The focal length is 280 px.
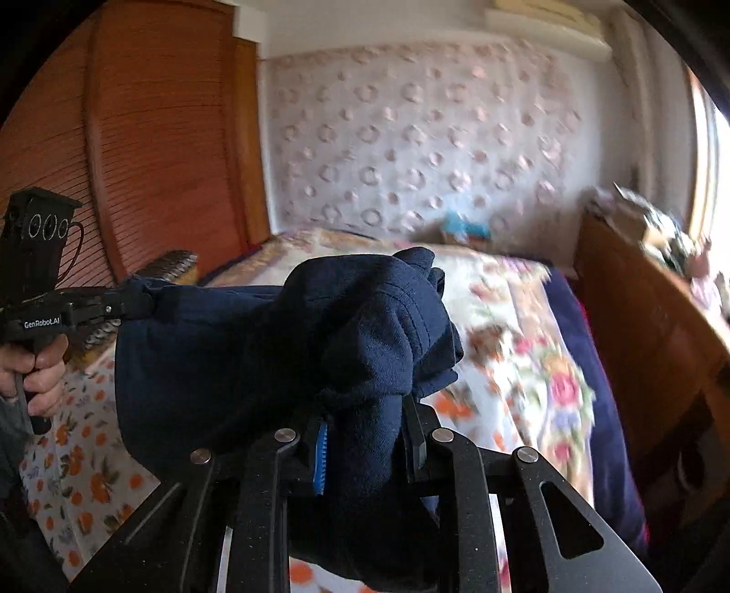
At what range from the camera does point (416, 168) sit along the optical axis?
158.4 cm

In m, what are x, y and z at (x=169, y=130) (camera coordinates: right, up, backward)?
(-0.706, 0.648, -0.682)

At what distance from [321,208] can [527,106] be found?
1.548 meters

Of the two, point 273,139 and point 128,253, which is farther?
point 273,139

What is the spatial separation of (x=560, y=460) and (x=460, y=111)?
1.723 metres

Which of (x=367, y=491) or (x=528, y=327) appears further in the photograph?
(x=528, y=327)

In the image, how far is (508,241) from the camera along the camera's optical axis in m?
1.613

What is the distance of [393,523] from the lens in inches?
2.55

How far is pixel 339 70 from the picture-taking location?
131.2cm

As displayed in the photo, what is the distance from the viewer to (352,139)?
1.575m

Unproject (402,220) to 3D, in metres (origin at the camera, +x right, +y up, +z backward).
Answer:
(0.245, 0.589, -1.797)

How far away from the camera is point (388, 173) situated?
1652 millimetres

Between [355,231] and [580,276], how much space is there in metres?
1.496

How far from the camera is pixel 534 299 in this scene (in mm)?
903

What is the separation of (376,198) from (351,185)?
0.193m

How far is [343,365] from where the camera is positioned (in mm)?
95

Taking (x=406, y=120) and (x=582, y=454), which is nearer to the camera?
(x=582, y=454)
